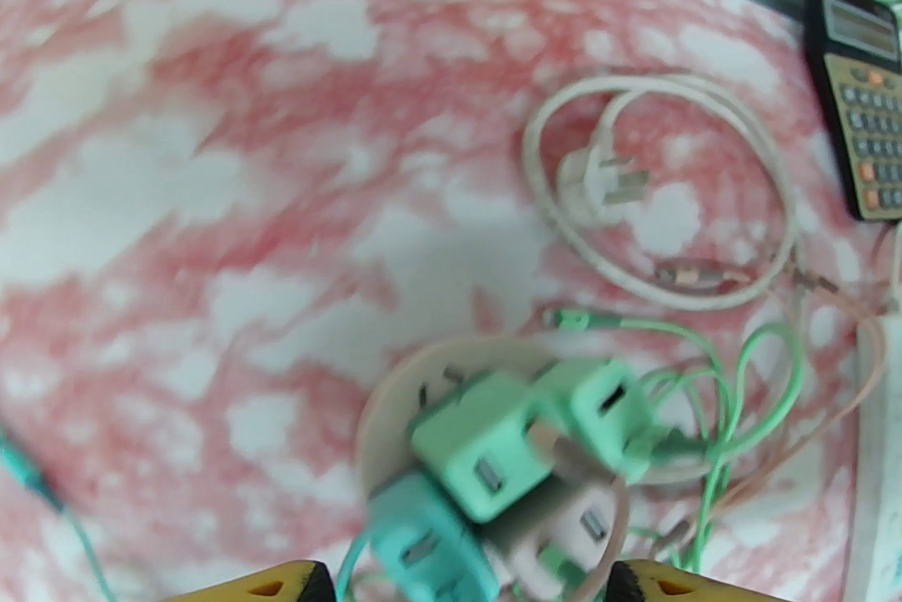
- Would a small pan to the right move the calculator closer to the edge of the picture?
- no
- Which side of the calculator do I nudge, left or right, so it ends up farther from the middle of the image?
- left
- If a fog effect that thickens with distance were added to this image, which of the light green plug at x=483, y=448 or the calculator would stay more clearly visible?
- the light green plug
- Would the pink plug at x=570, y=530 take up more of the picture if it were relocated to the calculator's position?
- no
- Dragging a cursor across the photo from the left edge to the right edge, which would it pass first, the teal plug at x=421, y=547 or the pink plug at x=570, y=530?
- the teal plug
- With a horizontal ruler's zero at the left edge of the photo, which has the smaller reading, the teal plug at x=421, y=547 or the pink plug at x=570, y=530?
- the teal plug
